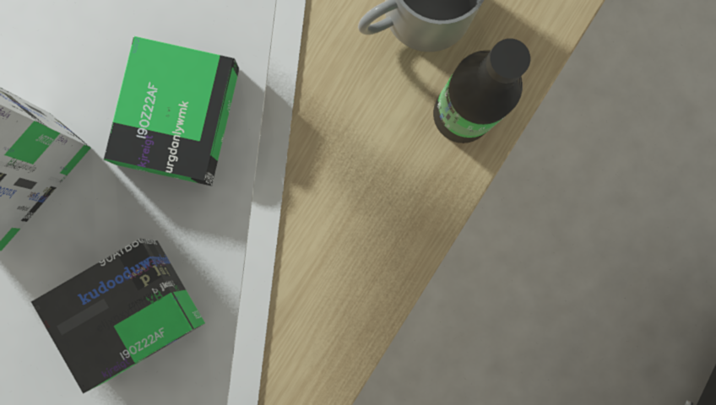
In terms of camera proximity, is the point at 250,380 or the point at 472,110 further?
the point at 250,380

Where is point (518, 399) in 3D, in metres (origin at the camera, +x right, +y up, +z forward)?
(0.289, -0.356, 1.519)

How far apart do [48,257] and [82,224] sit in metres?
0.030

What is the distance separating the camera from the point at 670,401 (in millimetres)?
1527

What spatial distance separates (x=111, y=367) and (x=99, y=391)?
0.197 ft

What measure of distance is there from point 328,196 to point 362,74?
128 millimetres

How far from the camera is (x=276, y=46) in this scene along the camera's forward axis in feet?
2.763

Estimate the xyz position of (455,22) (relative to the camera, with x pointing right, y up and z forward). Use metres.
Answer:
(0.087, 0.161, 0.752)

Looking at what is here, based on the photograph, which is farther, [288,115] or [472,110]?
[288,115]

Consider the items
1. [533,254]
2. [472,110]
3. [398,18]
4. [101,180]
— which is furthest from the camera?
[533,254]

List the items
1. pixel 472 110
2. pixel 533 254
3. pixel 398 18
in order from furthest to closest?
1. pixel 533 254
2. pixel 398 18
3. pixel 472 110

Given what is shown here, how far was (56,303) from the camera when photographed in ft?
1.628

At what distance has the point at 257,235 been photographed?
82.8 centimetres

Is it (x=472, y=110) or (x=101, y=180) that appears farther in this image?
(x=472, y=110)

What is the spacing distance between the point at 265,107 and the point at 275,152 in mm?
46

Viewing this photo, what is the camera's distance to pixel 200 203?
21.82 inches

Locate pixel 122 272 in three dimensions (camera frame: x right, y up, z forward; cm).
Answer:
(-14.0, -4.2, 49.8)

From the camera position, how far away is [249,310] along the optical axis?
82.3cm

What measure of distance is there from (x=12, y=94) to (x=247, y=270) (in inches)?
14.91

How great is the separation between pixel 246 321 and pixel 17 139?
41.0 cm

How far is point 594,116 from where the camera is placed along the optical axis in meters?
1.560

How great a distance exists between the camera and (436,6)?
0.851 meters

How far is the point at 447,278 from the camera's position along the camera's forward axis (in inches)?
60.29
